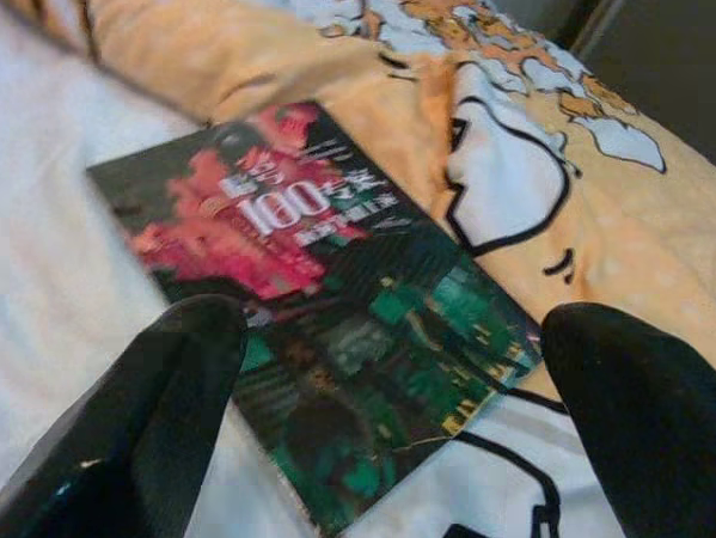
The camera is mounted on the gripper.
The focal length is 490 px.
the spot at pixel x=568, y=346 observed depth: 93mm
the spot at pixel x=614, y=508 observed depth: 79mm
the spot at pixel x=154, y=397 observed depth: 63mm
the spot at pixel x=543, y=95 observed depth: 573mm
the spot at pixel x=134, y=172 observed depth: 240mm
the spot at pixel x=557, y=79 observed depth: 650mm
